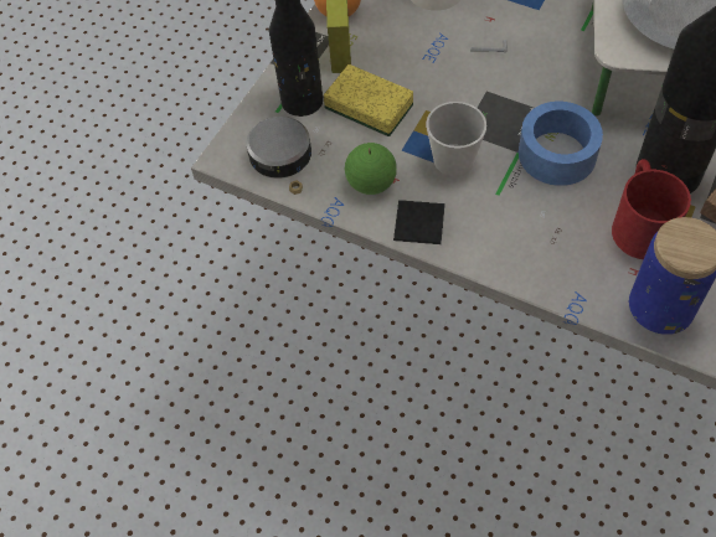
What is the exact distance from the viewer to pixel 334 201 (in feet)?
4.021

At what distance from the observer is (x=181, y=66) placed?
2.417 metres

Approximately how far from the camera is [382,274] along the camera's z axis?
81.18 inches

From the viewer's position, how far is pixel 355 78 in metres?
1.299

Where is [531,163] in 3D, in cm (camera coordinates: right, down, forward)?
(22.9, -13.9, 121.3)

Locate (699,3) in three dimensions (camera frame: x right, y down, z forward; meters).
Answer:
(0.459, -0.357, 1.220)

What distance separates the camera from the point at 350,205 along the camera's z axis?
122.1 cm

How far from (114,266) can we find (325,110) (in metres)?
0.965

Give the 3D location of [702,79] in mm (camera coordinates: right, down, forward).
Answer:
(387, -212, 1020)

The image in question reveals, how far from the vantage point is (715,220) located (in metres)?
1.177

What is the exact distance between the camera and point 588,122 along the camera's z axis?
1.215 meters

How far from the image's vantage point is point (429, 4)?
1394 mm

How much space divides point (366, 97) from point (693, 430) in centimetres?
103.0

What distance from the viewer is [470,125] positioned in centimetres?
122.5
